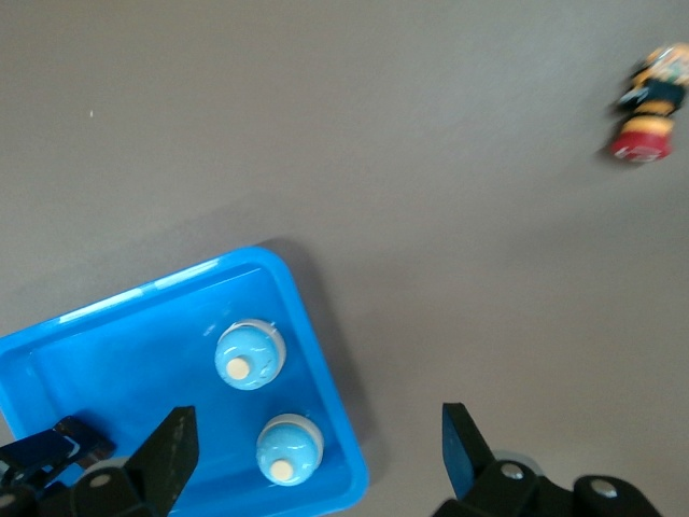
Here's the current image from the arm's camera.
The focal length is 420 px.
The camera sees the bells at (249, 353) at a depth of 36 centimetres.
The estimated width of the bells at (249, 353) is 6 centimetres.
